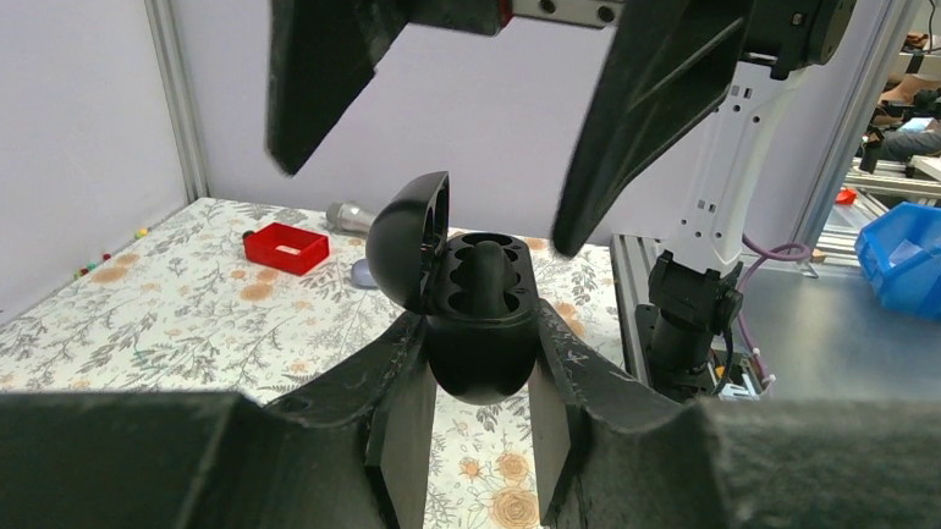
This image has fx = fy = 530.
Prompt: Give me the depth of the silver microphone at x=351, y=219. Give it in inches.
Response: The silver microphone at x=351, y=219 sits about 32.1 inches away.

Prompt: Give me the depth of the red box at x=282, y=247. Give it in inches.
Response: The red box at x=282, y=247 sits about 30.6 inches away.

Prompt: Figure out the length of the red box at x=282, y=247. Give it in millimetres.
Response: Roughly 114 millimetres.

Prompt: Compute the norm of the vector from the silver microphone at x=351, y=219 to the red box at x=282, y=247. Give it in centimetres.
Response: Estimated: 10.9 centimetres.

